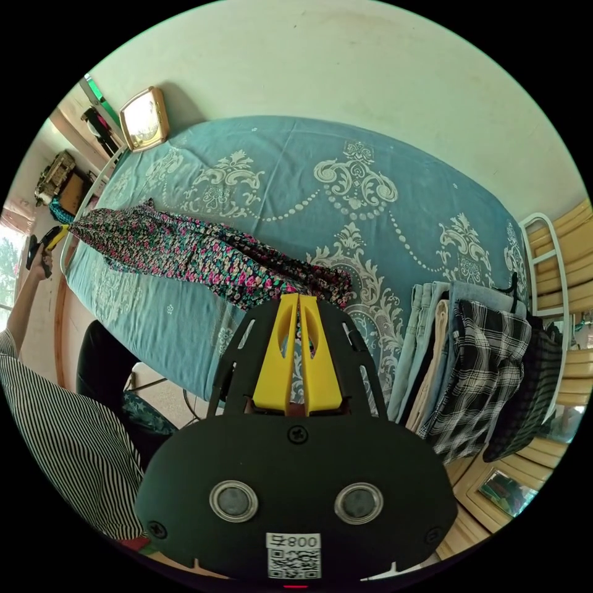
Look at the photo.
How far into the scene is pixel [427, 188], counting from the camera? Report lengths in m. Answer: 0.47 meters.
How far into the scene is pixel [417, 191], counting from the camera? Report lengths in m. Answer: 0.47 meters.
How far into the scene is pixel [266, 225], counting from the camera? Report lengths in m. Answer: 0.47 meters.
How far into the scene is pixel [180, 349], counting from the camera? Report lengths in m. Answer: 0.43 meters.
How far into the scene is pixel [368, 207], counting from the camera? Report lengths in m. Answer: 0.47 meters.
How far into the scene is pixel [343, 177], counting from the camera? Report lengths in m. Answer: 0.48 meters.
